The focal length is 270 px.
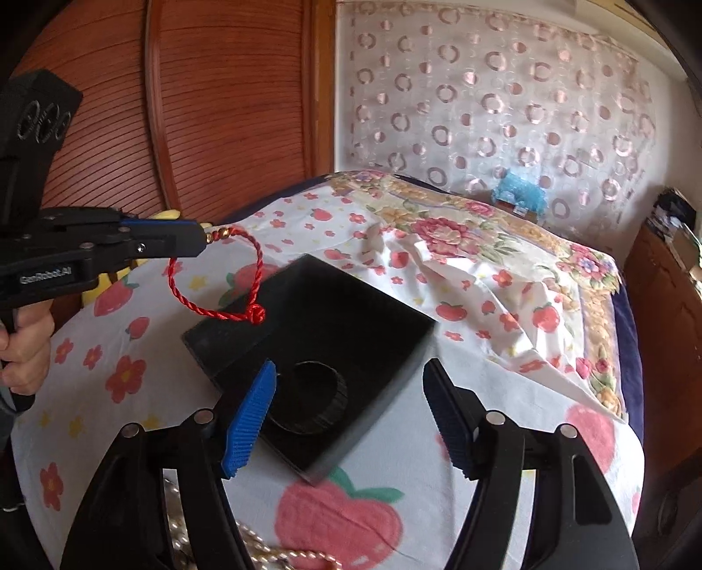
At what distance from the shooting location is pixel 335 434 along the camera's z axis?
0.167 metres

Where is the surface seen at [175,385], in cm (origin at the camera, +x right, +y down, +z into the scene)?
(-15.0, 7.8, 18.9)

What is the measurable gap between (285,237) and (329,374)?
636 millimetres

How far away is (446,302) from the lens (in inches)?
25.91

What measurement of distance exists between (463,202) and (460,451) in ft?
4.098

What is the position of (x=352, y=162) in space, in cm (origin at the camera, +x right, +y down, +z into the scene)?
(2.3, -112.2, 207.9)

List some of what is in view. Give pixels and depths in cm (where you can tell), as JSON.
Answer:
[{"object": "red cord bracelet", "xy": [219, 311]}, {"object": "open black box", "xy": [351, 307], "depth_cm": 21.6}, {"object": "metal bangle", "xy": [306, 401]}]

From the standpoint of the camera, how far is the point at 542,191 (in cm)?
135.5

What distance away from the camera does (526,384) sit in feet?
0.629

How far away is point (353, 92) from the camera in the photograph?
65.81 inches

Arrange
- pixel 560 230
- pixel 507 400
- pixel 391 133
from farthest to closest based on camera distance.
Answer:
pixel 391 133 → pixel 560 230 → pixel 507 400

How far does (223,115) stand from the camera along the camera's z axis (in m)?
0.709

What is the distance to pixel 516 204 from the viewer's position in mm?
1419

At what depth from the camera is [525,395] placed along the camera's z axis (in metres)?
0.183

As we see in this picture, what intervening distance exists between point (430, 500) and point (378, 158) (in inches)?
86.11

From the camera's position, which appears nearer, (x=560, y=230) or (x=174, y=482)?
(x=174, y=482)

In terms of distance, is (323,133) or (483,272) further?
(323,133)

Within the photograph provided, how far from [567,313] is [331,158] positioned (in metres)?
2.066
